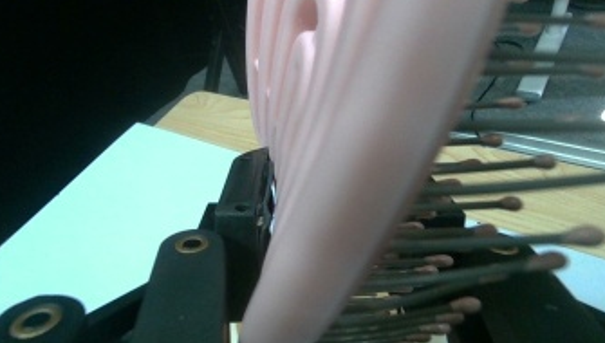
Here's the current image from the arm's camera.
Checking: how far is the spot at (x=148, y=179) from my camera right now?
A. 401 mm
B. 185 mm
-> A
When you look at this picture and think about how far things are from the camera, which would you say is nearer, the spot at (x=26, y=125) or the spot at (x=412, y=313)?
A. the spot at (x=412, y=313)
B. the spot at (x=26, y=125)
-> A
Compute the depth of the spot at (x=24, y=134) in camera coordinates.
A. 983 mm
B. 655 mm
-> A
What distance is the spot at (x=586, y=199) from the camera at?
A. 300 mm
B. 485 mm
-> A
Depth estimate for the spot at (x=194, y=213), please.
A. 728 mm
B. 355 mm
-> B
